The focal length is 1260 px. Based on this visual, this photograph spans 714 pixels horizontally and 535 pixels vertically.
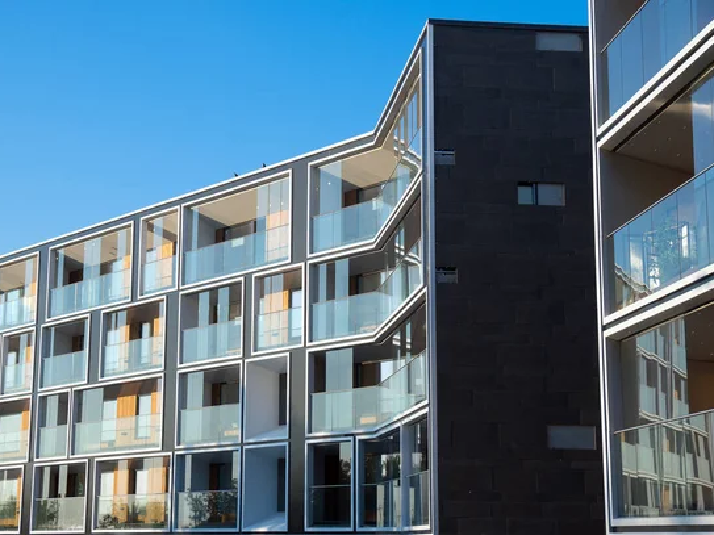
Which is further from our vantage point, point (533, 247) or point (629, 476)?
point (533, 247)

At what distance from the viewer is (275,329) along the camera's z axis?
38.8 meters

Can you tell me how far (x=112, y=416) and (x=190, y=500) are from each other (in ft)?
21.1

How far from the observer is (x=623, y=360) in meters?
20.5

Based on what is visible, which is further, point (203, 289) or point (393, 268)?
point (203, 289)

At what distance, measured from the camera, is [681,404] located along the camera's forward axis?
768 inches

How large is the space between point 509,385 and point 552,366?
3.56ft

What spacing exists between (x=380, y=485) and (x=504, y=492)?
6246mm

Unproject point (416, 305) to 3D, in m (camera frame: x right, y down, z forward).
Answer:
(1.42, 0.91, 30.19)

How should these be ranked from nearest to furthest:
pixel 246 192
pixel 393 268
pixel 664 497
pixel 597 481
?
1. pixel 664 497
2. pixel 597 481
3. pixel 393 268
4. pixel 246 192

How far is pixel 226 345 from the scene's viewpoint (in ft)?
132

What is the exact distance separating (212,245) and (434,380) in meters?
16.0

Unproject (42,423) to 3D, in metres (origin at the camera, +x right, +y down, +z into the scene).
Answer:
(-11.62, 5.79, 46.56)

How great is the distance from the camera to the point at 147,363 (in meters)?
42.7

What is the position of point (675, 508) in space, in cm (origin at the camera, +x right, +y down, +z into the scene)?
(443, 335, 1759)

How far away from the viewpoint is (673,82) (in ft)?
60.8

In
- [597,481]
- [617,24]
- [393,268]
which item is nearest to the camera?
[617,24]

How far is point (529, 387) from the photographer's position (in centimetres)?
2796

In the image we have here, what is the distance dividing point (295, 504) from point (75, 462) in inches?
448

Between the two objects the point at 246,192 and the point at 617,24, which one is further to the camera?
the point at 246,192

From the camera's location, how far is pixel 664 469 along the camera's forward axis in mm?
17961

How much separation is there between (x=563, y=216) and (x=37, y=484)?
2495cm

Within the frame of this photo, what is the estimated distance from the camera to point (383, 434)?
111 ft
